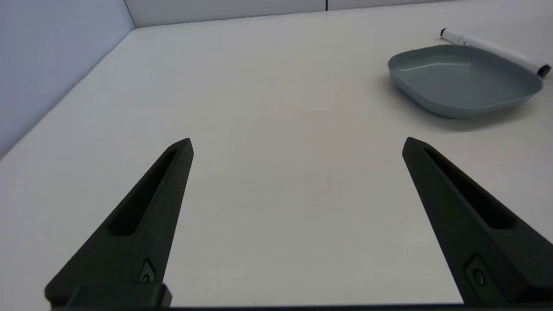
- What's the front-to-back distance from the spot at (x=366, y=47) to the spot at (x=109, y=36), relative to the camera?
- The spot at (x=109, y=36) is 7.0 cm farther back.
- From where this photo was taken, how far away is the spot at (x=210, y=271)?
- The camera is 18.3 cm from the spot at (x=210, y=271).
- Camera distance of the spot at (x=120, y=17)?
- I'd estimate 53.4 cm.
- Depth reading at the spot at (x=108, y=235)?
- About 7.1 cm from the camera.
